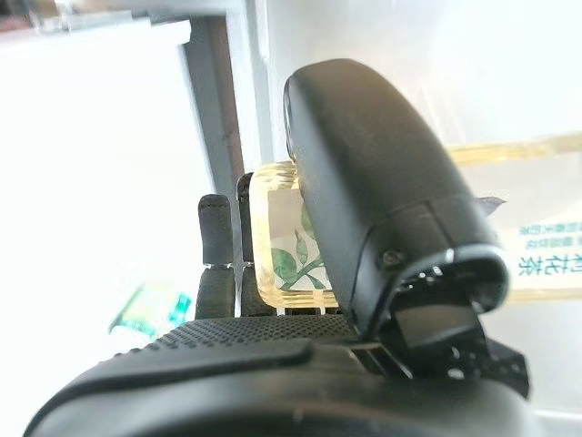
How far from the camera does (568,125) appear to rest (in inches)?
10.05

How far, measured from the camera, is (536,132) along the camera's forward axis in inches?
10.51

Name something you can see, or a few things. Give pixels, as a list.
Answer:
- bottle (277, 247)

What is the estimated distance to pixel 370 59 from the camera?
25.8 cm
